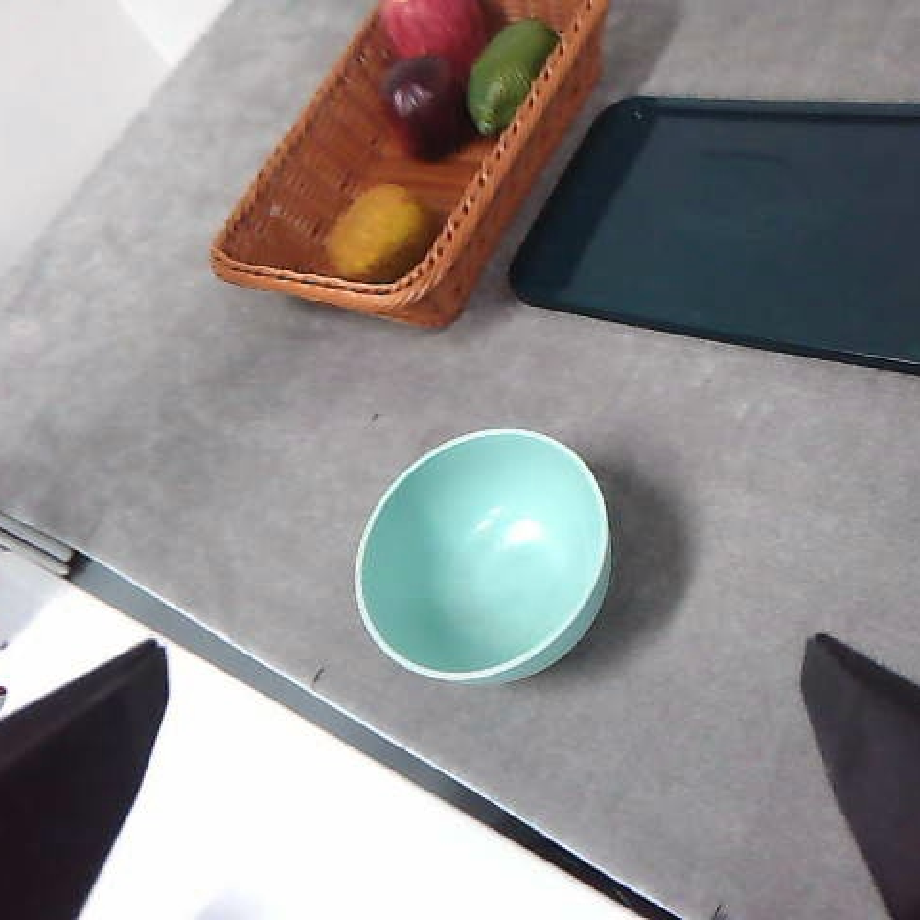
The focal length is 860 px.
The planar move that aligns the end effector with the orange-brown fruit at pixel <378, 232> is 0.064 meters left and 0.010 meters up.
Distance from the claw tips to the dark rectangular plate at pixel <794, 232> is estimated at 0.402 meters.
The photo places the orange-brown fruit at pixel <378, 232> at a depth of 0.522 meters.
